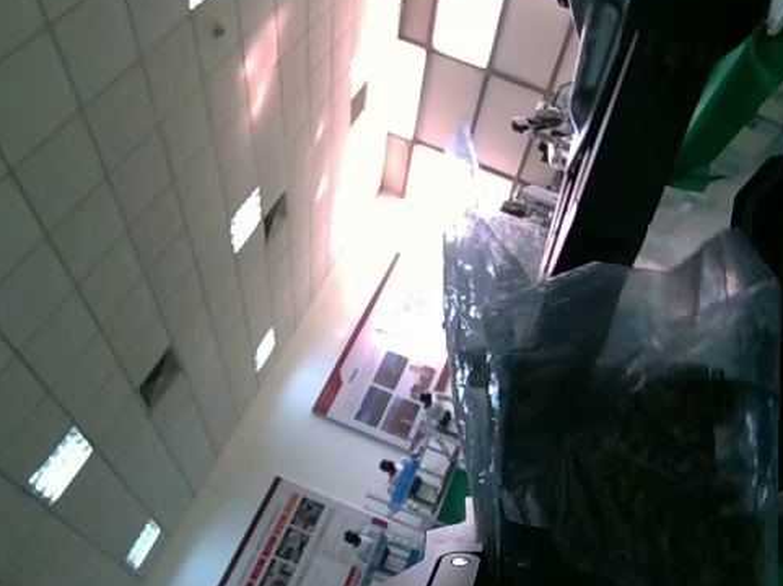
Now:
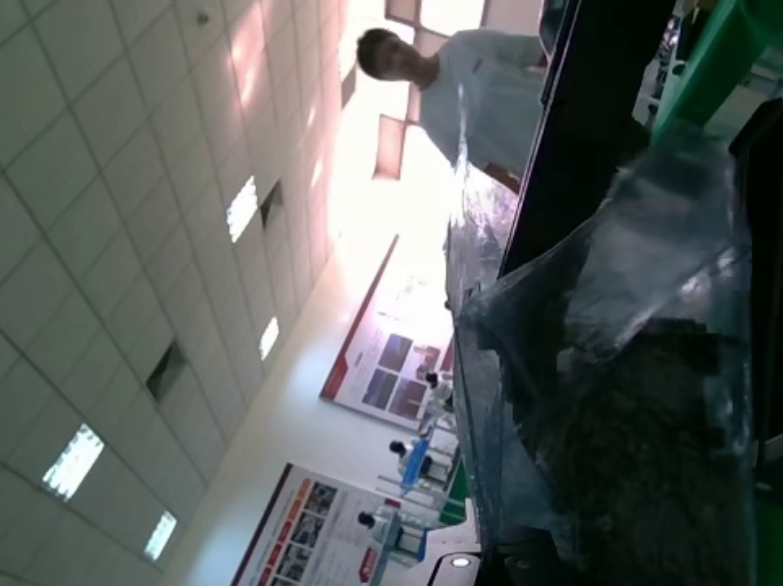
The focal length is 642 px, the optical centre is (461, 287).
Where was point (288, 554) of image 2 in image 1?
[272, 569]
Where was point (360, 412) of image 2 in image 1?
[352, 429]
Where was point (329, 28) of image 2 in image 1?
[342, 46]
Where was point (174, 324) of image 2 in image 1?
[171, 331]
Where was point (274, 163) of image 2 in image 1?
[280, 176]
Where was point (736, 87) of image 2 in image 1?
[742, 128]
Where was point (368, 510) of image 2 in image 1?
[355, 528]
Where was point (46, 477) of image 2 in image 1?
[32, 480]
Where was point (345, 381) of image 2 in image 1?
[339, 397]
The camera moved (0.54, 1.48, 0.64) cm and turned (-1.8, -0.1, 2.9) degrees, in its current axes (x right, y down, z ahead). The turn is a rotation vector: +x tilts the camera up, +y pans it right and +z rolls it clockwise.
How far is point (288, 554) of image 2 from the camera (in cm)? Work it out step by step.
Match in image 1: (272, 569)
Lens distortion: small
Without the rotation = (272, 569) rotated by (1.8, 0.1, -2.9) degrees = (290, 554)
Disparity in x = 290 - 288 = 2 px, too small to triangulate
Depth by eye ≈ 740.1 cm
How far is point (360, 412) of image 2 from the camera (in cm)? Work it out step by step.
Match in image 1: (352, 429)
Lens distortion: small
Without the rotation = (352, 429) rotated by (1.8, 0.1, -2.9) degrees = (361, 413)
Disparity in x = 361 - 360 = 1 px, too small to triangulate
Depth by eye ≈ 850.8 cm
